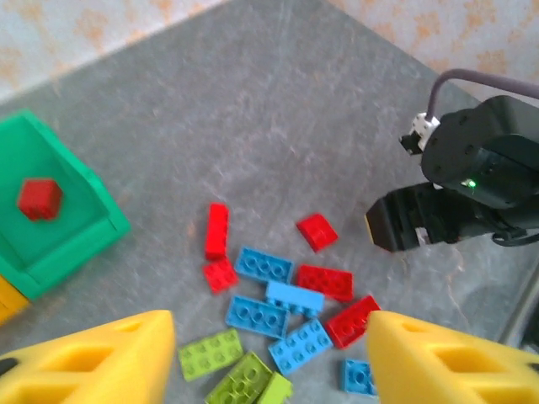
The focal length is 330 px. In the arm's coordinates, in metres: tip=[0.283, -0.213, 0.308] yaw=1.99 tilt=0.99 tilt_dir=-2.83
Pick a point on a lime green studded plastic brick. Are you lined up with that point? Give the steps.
Lime green studded plastic brick: at (210, 353)
Going straight down, the gripper lands at: (227, 375)
Gap right in the image ~ -0.018 m
Gap up in the image ~ 0.020 m
Image right, in the arm's axes = (cos(yaw), sin(yaw)) = (cos(1.99), sin(1.99)) = (-0.407, 0.913)
Image up, in the arm's axes = (-sin(yaw), cos(yaw)) = (-0.913, -0.407)
Move = gap right * image right + gap up * image up = -0.018 * (-0.407, 0.913) + 0.020 * (-0.913, -0.407) = (-0.011, -0.025) m
Goal = tip + move = (0.283, -0.213) + (-0.011, -0.025) = (0.272, -0.238) m
Distance to move = sqrt((-0.011)**2 + (-0.025)**2) = 0.027 m
Lined up (within 0.02 m)? 0.027 >= 0.02, so no
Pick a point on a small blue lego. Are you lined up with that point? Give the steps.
Small blue lego: at (307, 341)
Going straight down, the gripper lands at: (227, 375)
Gap right in the image ~ 0.084 m
Gap up in the image ~ 0.034 m
Image right, in the arm's axes = (cos(yaw), sin(yaw)) = (cos(1.99), sin(1.99)) = (-0.407, 0.913)
Image up, in the arm's axes = (-sin(yaw), cos(yaw)) = (-0.913, -0.407)
Move = gap right * image right + gap up * image up = 0.084 * (-0.407, 0.913) + 0.034 * (-0.913, -0.407) = (-0.065, 0.063) m
Goal = tip + move = (0.283, -0.213) + (-0.065, 0.063) = (0.218, -0.150) m
Distance to move = sqrt((-0.065)**2 + 0.063**2) = 0.091 m
Lined up (within 0.02 m)? 0.091 >= 0.02, so no
